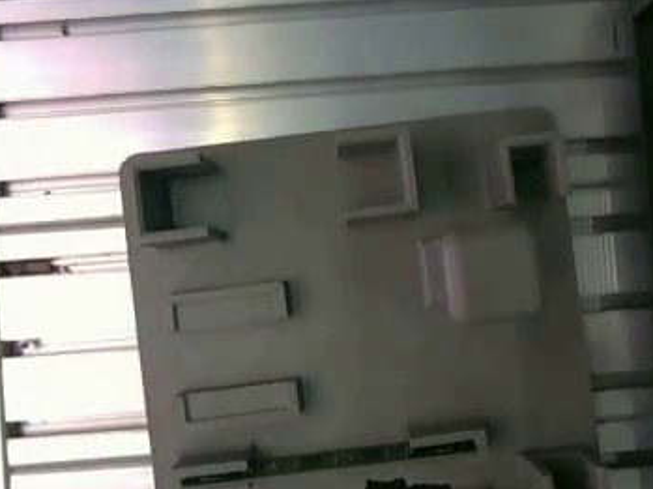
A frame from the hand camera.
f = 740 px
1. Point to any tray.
(330, 336)
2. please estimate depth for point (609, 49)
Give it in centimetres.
36.8 centimetres
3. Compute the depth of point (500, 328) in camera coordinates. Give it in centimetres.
36.0 centimetres
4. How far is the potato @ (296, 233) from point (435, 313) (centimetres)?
I can't answer that: there isn't a potato in the photo.
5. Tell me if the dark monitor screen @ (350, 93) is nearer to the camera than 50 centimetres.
This image doesn't seem to have a dark monitor screen in it.
